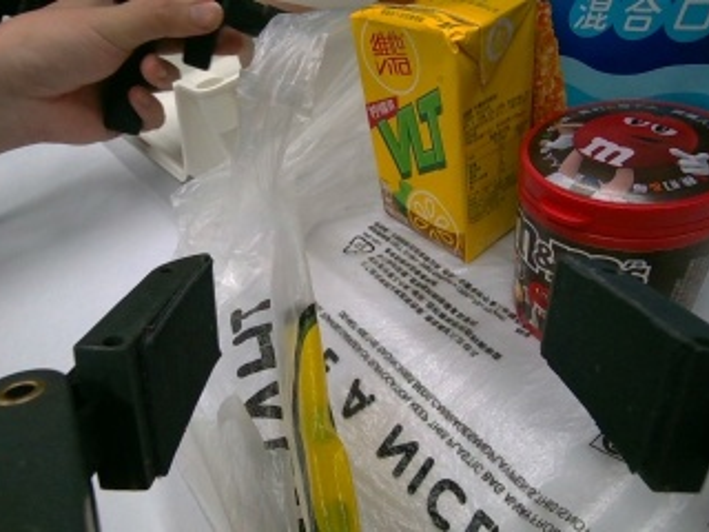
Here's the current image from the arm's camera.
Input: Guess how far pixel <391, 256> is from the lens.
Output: Around 24.3cm
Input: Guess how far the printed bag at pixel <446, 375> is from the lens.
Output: Around 18.8cm
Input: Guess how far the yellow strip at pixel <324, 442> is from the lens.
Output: Around 12.8cm
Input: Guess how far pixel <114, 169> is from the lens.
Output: Around 38.3cm
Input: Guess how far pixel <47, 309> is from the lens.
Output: Around 26.9cm
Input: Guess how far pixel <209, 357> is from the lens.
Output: Around 9.9cm
